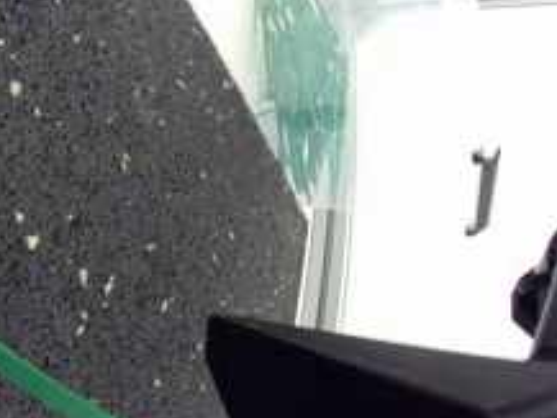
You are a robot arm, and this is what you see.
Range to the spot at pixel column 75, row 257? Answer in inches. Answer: Approximately 7.8in.
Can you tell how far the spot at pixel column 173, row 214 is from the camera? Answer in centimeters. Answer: Approximately 27.3cm.
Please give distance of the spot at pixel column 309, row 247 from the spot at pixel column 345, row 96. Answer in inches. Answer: Approximately 10.0in.
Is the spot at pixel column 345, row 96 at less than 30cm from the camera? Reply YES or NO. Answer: NO.
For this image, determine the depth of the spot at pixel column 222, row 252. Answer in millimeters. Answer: Approximately 334mm.
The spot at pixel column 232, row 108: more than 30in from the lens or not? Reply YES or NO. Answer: NO.
